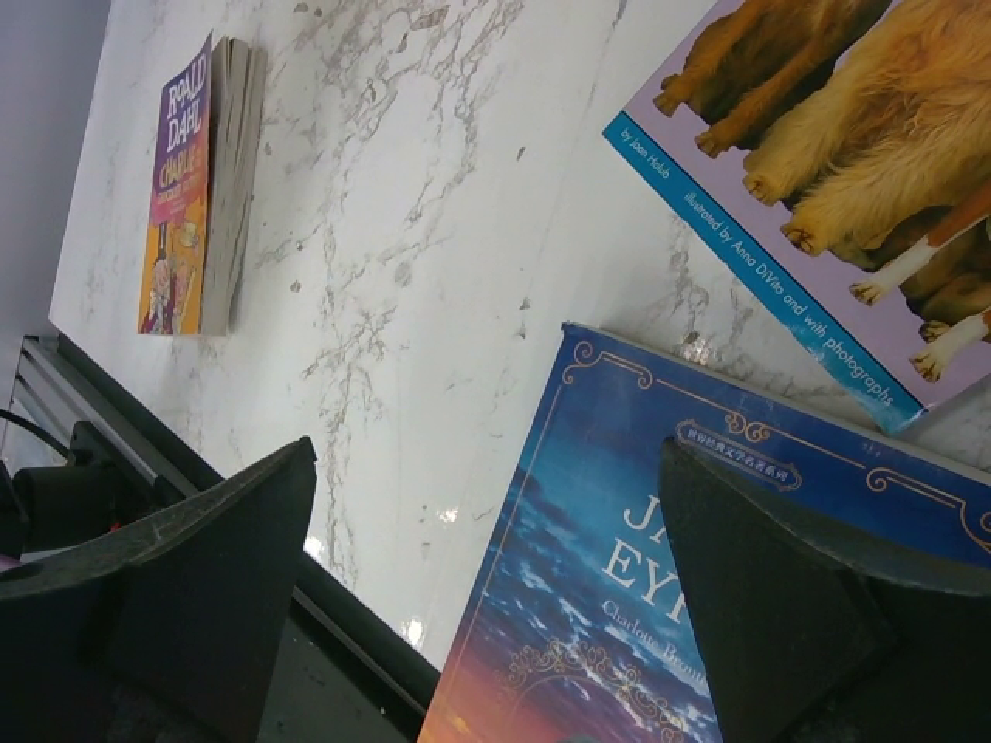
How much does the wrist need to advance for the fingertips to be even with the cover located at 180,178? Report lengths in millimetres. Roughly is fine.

307

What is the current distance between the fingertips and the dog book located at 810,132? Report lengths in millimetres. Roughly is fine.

150

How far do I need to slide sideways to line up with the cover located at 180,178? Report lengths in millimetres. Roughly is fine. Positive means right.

-220

